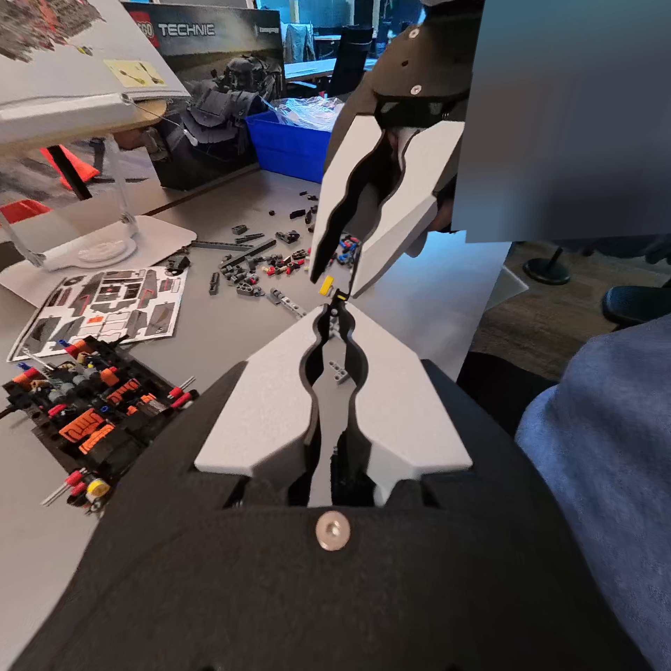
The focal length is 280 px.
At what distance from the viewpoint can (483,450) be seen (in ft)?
0.218

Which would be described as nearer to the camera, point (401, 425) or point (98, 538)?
point (98, 538)

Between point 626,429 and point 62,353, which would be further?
point 62,353

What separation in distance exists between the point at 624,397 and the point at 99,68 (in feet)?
2.017

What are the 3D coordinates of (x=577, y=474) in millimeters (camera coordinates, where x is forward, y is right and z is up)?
(205, 176, -101)

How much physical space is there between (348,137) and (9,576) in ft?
1.128

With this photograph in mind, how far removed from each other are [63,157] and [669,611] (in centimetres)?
239.3

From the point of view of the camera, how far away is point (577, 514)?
19.1 cm

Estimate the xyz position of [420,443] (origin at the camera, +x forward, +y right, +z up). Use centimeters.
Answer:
(6.8, 2.1, -2.6)

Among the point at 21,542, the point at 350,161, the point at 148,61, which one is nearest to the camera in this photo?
the point at 350,161

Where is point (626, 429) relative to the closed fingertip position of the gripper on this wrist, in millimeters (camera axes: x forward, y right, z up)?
(33, 191, -77)

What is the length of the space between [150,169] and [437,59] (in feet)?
12.543

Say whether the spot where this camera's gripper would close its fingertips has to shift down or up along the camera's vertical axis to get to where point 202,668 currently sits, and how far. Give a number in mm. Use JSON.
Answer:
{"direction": "down", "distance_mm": 58}

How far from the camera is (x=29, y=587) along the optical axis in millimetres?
173

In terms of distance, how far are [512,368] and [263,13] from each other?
0.852 metres

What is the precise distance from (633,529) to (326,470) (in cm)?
18.5

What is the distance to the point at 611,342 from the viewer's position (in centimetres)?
24.6

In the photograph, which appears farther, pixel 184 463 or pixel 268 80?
pixel 268 80

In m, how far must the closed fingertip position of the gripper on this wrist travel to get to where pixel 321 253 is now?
0.036

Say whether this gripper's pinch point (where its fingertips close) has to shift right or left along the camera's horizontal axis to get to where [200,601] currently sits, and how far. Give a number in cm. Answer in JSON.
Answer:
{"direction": "left", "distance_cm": 2.0}

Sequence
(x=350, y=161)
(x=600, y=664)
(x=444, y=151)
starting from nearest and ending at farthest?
1. (x=600, y=664)
2. (x=444, y=151)
3. (x=350, y=161)

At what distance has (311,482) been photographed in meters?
0.214

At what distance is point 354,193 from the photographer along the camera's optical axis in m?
0.169

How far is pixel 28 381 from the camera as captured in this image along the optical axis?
9.80 inches

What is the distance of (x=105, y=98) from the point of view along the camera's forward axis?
32.0 cm

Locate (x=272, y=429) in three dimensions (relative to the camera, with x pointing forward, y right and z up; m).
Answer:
(0.072, -0.016, -0.024)

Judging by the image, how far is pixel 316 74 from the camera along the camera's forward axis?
2297mm
